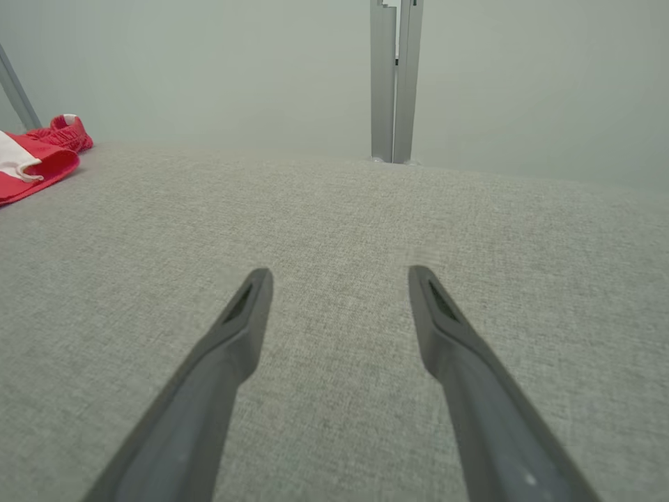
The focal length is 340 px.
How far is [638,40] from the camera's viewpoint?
0.405 metres

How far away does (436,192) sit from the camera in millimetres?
248

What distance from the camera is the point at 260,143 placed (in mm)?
695

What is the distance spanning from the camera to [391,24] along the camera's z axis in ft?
1.619

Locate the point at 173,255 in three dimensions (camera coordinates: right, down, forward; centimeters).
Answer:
(-9.3, 0.3, 19.7)

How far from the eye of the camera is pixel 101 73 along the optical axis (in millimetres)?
744

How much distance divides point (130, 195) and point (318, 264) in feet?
0.594

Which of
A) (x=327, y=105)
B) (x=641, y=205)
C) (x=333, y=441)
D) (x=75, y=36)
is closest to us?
(x=333, y=441)

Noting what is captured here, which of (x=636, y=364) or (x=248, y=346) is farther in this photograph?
(x=636, y=364)

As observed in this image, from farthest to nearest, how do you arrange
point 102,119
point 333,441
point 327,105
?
point 102,119
point 327,105
point 333,441

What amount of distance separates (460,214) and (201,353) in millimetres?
183

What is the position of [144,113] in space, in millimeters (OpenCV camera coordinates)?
(-428, -311, 765)

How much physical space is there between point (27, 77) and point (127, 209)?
0.963 m

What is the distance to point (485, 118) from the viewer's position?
0.521m

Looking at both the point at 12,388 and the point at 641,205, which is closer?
the point at 12,388

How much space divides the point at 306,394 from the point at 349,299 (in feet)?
0.161

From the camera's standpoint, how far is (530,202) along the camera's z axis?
0.747 ft

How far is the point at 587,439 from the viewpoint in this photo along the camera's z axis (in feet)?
0.350

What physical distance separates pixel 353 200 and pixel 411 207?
0.128 ft

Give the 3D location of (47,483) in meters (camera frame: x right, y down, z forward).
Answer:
(-0.094, 0.076, 0.107)

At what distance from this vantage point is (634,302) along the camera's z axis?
0.489ft

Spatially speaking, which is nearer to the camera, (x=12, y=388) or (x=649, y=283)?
(x=12, y=388)
